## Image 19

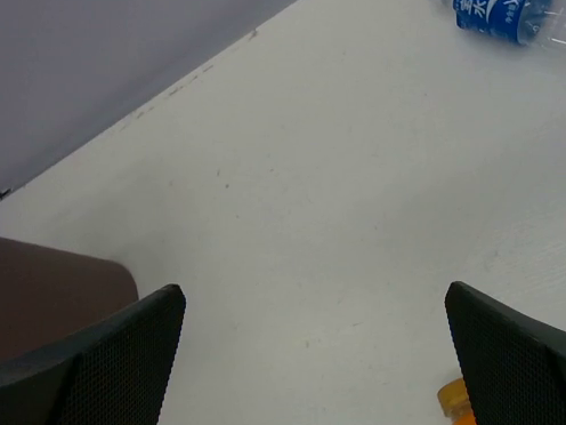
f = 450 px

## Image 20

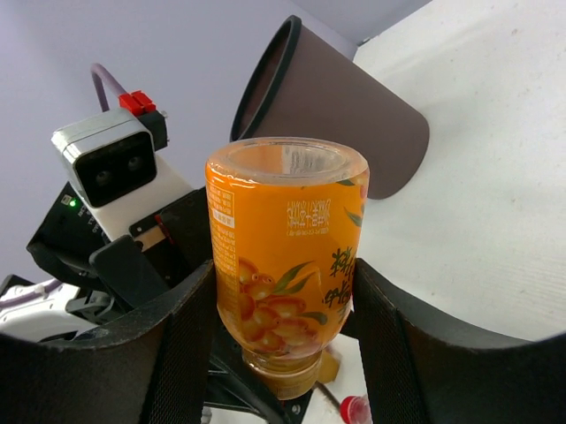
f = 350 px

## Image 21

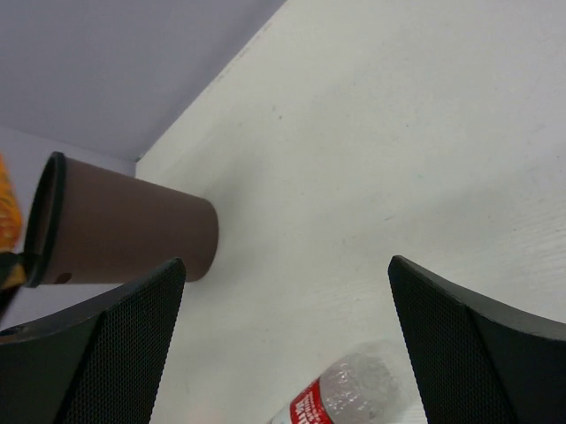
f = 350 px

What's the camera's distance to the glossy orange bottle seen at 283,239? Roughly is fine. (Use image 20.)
around 110 mm

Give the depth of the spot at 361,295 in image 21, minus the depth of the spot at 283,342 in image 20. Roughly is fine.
247 mm

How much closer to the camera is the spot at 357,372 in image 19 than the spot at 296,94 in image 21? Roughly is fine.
72 mm

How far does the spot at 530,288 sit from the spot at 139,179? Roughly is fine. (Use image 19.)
around 559 mm

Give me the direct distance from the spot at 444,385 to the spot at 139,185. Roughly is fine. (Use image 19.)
around 516 mm

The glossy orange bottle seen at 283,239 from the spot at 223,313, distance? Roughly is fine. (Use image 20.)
around 46 mm

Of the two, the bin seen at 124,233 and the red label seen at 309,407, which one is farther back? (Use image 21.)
the bin

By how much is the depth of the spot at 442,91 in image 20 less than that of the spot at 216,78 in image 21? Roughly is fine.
182 mm

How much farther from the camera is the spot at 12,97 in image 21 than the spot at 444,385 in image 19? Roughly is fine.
349 mm

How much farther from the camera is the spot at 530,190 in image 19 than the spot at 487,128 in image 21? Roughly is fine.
78 mm

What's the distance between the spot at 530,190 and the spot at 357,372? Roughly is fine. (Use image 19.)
around 238 mm

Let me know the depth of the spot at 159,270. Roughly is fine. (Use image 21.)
around 125 mm

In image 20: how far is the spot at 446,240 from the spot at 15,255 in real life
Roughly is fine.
around 752 mm

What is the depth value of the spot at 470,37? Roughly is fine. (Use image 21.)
around 335 mm

